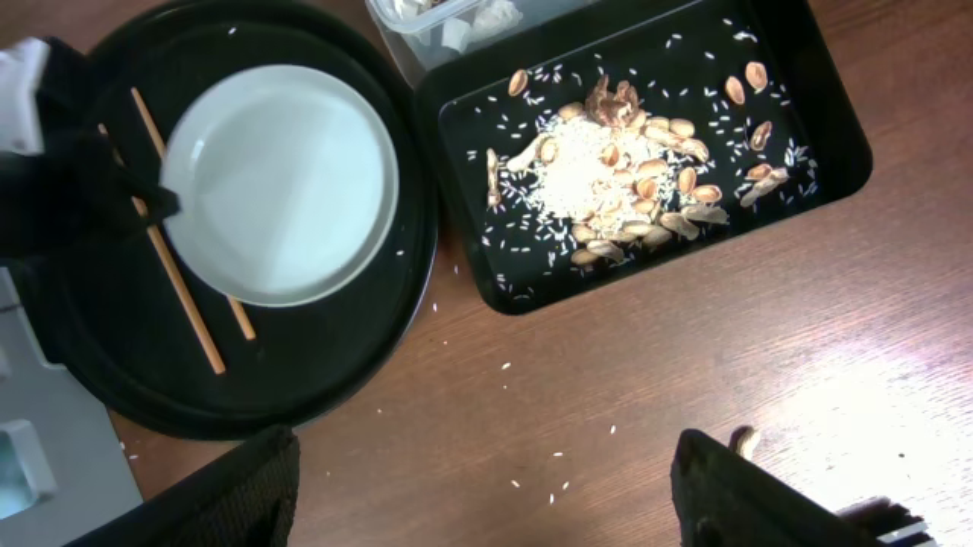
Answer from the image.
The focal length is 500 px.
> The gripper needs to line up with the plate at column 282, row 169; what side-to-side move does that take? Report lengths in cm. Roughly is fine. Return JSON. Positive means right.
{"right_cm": -17}
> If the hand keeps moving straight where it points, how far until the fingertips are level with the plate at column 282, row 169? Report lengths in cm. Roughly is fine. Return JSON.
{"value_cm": 33}
